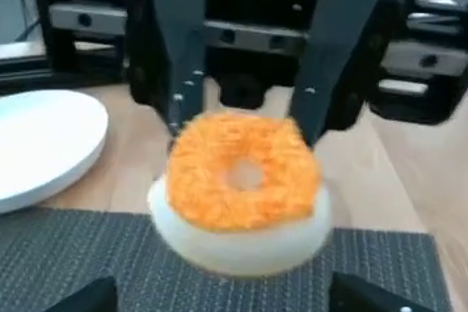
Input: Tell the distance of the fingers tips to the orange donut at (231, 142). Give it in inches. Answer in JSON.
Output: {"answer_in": 1.5}
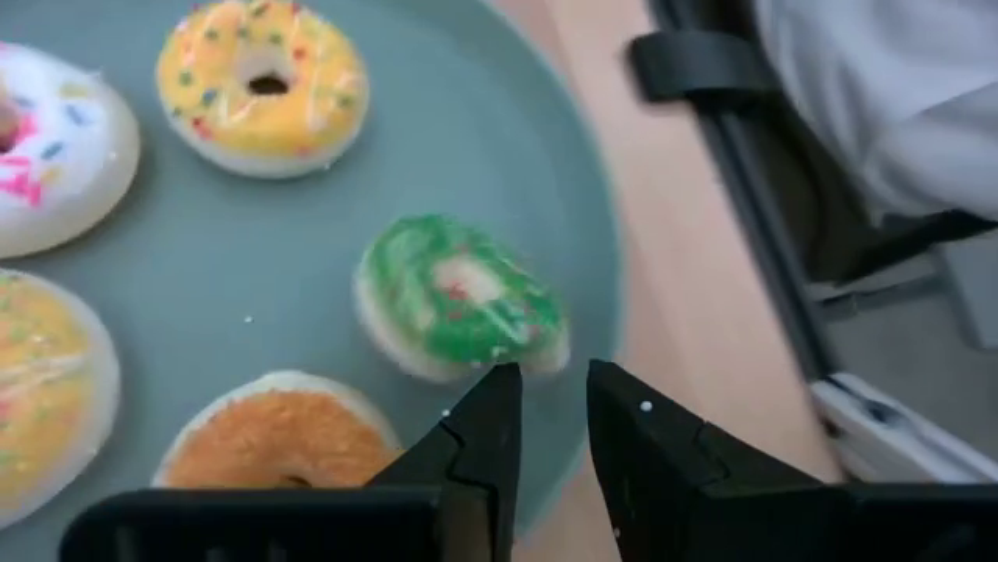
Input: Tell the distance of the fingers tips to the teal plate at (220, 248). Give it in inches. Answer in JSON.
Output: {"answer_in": 3.5}
